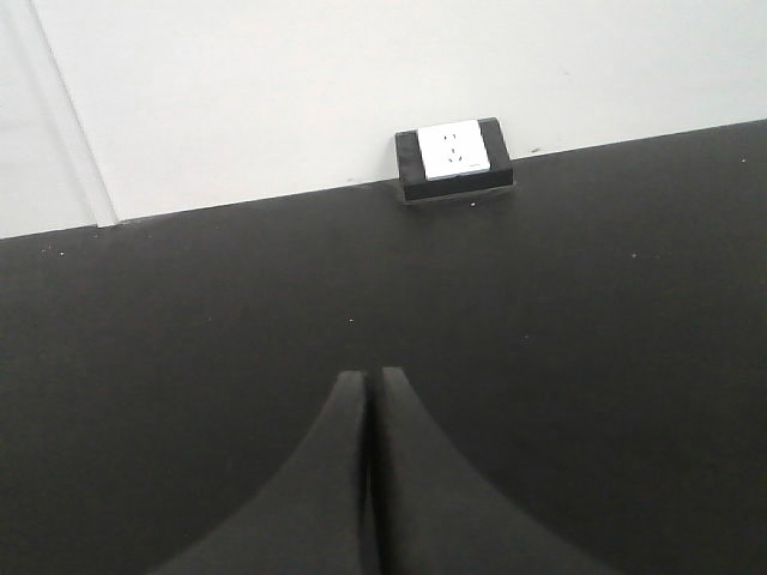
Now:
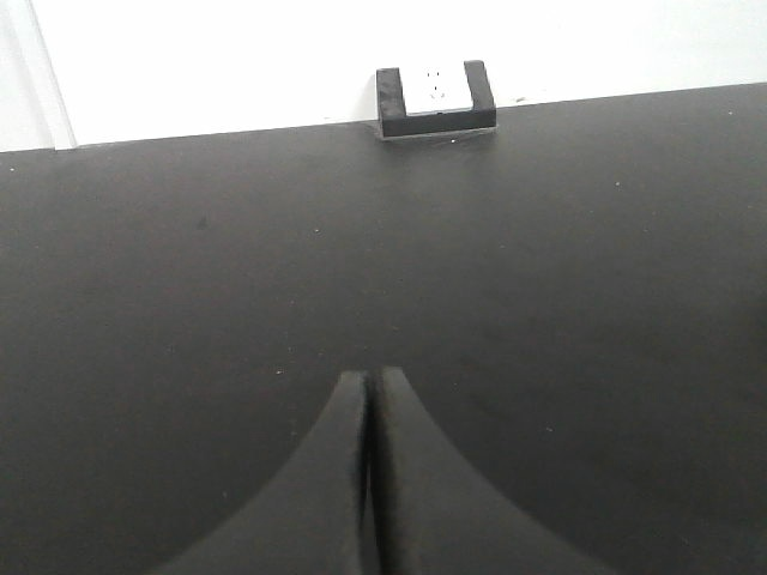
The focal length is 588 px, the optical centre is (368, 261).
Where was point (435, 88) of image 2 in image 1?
[453, 150]
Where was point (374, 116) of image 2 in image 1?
[396, 178]
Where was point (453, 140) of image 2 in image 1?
[473, 203]
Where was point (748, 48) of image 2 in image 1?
[759, 86]
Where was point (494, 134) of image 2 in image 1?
[512, 193]
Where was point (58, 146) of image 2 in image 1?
[100, 224]
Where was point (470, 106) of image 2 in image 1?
[487, 167]
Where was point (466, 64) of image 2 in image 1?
[481, 122]
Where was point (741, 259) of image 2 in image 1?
[752, 345]
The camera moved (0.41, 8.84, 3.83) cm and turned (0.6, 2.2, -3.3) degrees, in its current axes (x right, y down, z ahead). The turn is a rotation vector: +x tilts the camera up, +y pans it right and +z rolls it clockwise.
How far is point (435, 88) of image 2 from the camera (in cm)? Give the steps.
Match in image 1: (453, 150)
Lens distortion: small
Corrected for the turn = (453, 150) rotated by (-0.6, -2.2, 3.3) degrees = (436, 161)
Shift in y = 161 − 88 = 73 px
Pixels from centre = 161 − 261 = -100 px
Depth = (focal length × move down − pixels from centre × move ahead) / shift = (588 × 8.84 − (-100) × 3.83) / 73 = (5197.92 − (-383)) / 73 = 5580.92 / 73 = 76.5 cm
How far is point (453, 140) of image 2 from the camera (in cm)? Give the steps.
Match in image 1: (473, 203)
Lens distortion: small
Corrected for the turn = (473, 203) rotated by (-0.6, -2.2, 3.3) degrees = (453, 215)
Shift in y = 215 − 140 = 75 px
Pixels from centre = 215 − 261 = -46 px
Depth = (focal length × move down − pixels from centre × move ahead) / shift = (588 × 8.84 − (-46) × 3.83) / 75 = (5197.92 − (-176.18)) / 75 = 5374.1 / 75 = 71.7 cm
